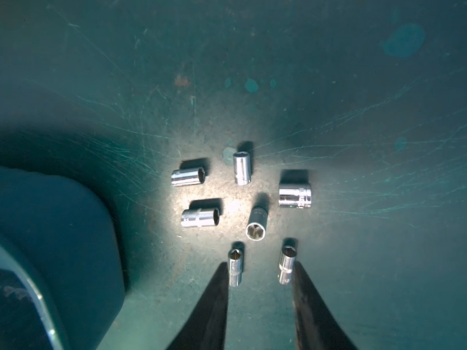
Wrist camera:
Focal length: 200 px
Q: How far should the end effector advance along its axis to be level with the chrome socket located at [195, 218] (m)?
A: 0.052 meters
Q: What lateral offset do the fingertips have to make up to be aligned with the chrome socket located at [195, 218] (m)?
A: 0.048 meters left
